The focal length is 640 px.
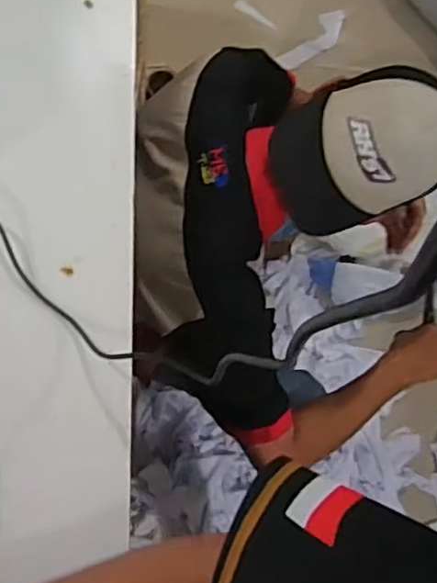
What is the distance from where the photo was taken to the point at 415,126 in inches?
30.91

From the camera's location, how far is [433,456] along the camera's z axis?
5.048ft

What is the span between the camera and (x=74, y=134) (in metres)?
0.773

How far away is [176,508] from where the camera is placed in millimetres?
1342

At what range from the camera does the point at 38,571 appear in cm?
62.9

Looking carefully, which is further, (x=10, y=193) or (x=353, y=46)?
(x=353, y=46)

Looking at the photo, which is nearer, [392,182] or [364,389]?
[392,182]

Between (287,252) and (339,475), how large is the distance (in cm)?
52.4

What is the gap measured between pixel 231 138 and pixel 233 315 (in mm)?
254

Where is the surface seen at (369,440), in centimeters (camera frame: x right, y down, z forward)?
(32.3, 33.4, 148.2)

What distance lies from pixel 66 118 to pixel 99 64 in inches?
3.29

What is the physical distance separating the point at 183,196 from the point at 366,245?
0.774 meters

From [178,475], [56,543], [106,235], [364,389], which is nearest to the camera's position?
[56,543]

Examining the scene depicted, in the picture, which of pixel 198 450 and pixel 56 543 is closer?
pixel 56 543

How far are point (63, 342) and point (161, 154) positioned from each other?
1.096 ft

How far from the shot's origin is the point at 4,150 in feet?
2.500

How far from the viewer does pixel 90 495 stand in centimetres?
65.7

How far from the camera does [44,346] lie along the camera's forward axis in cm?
69.4

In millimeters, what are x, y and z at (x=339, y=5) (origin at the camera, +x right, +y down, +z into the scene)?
(320, -796, 1913)

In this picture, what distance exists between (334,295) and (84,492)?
1.016 m

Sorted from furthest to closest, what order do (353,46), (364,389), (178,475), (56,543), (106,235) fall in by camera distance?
1. (353,46)
2. (178,475)
3. (364,389)
4. (106,235)
5. (56,543)

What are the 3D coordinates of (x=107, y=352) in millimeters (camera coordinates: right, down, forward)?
(-124, 68, 693)

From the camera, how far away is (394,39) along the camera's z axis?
1870mm
